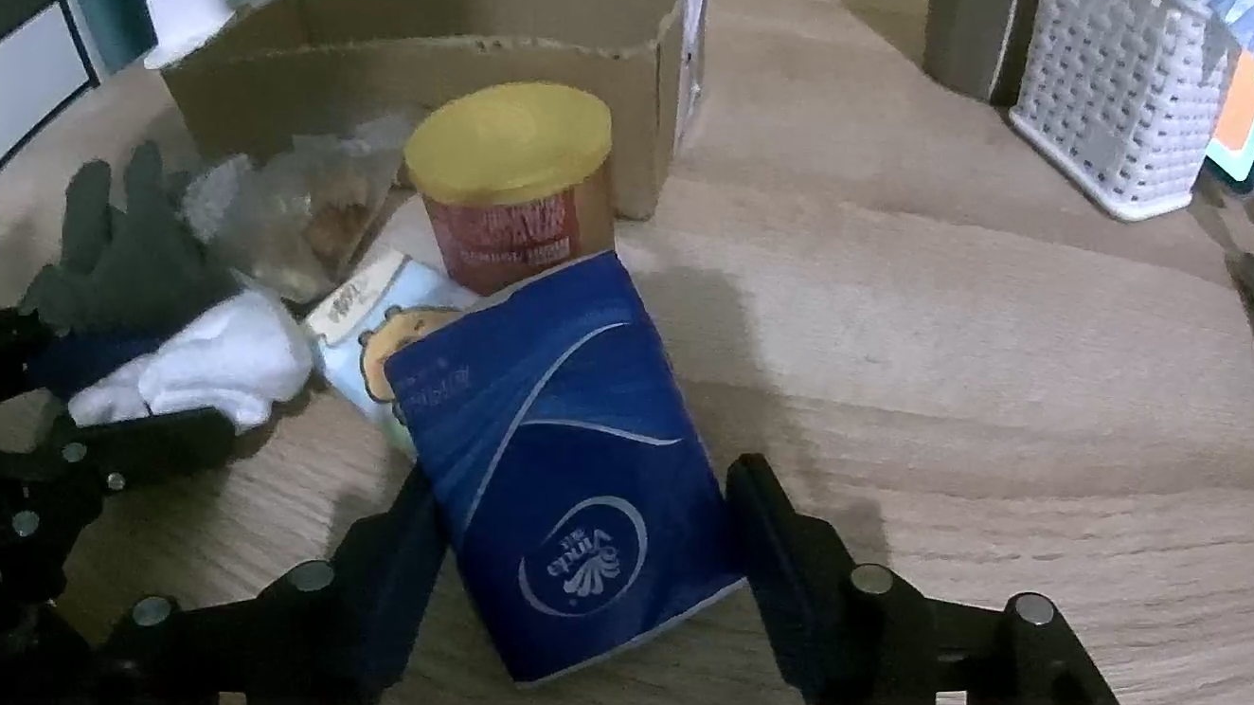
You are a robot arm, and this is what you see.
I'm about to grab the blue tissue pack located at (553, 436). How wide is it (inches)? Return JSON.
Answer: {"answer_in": 1.9}
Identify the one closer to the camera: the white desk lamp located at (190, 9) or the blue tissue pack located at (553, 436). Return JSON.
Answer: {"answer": "blue tissue pack"}
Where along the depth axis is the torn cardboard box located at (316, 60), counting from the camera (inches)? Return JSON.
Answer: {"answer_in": 7.5}
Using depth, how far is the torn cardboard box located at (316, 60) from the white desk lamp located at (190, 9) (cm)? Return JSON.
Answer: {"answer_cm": 46.0}
